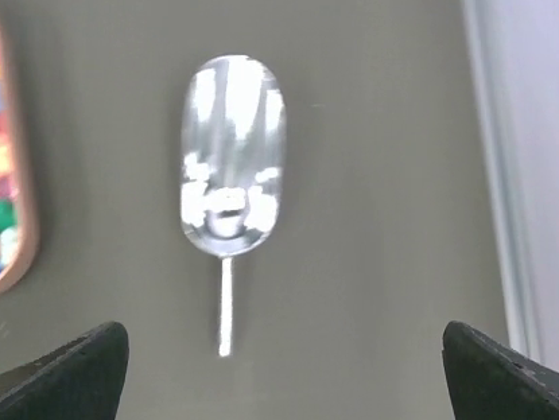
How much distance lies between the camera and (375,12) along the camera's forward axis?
41.8cm

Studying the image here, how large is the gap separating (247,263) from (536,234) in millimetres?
235

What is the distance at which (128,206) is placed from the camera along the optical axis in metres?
0.350

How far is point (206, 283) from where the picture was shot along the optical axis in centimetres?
34.9

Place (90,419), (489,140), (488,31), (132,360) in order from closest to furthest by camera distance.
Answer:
(90,419)
(132,360)
(489,140)
(488,31)

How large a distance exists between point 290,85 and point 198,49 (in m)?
0.069

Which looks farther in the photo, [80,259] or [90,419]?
[80,259]

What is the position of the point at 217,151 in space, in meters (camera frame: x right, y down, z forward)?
(-0.038, -0.035, 0.329)

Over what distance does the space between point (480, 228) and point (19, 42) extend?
1.142 ft

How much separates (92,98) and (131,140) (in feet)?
0.123

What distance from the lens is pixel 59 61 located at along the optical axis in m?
0.362

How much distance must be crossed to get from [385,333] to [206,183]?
163mm

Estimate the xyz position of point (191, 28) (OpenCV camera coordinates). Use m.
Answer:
(-0.061, -0.126, 0.385)

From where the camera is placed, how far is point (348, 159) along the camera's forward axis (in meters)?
0.388

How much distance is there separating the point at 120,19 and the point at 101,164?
0.104 m

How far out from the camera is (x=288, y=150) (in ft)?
1.248

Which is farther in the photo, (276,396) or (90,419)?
(276,396)

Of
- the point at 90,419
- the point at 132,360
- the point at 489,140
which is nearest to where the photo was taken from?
the point at 90,419

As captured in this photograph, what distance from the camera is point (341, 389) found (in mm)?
352

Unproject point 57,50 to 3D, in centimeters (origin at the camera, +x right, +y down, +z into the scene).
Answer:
(-14.7, -10.5, 36.3)

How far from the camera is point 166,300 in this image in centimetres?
34.2

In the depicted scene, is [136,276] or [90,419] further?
[136,276]

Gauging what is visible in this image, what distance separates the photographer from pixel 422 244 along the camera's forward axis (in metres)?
0.386
